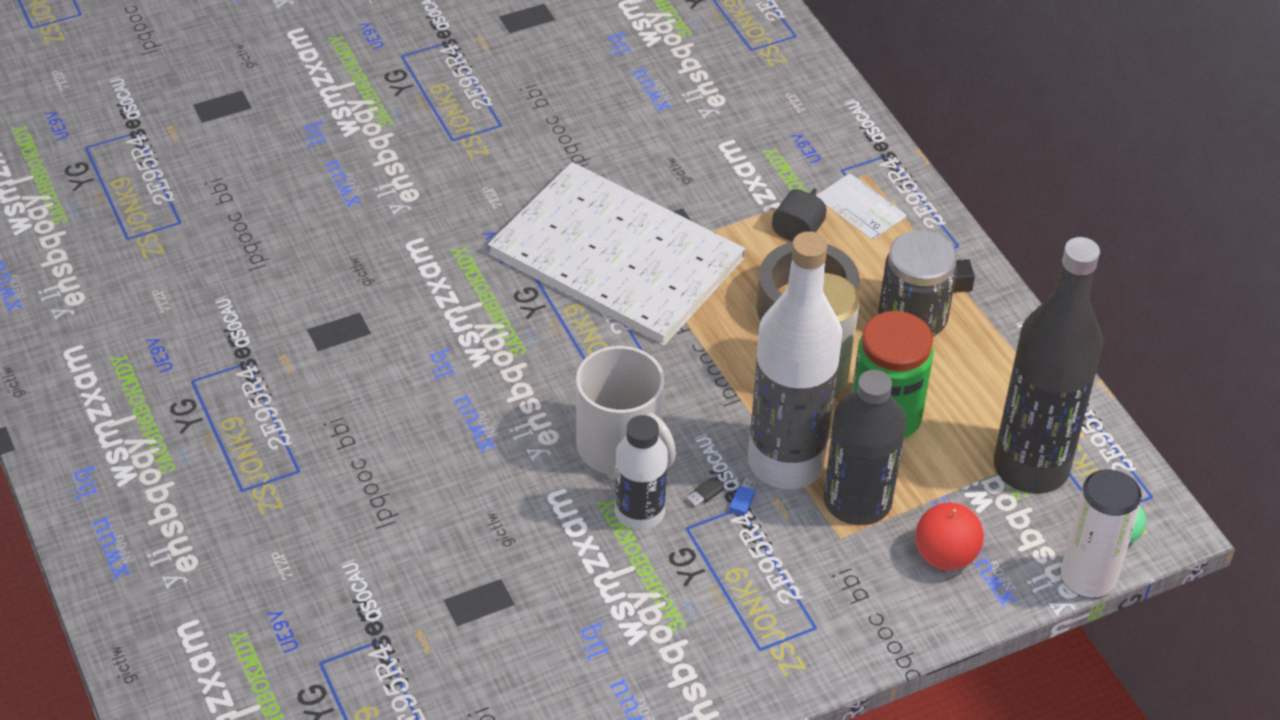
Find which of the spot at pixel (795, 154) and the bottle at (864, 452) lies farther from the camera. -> The spot at pixel (795, 154)
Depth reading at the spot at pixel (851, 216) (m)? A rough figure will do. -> 2.5 meters
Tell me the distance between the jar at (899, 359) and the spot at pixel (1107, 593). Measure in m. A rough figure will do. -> 0.3 meters
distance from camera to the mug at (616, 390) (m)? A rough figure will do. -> 2.3 meters
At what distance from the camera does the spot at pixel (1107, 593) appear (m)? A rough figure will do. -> 2.2 meters
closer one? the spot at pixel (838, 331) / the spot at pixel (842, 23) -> The spot at pixel (838, 331)
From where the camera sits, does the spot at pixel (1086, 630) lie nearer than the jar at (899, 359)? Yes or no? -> No
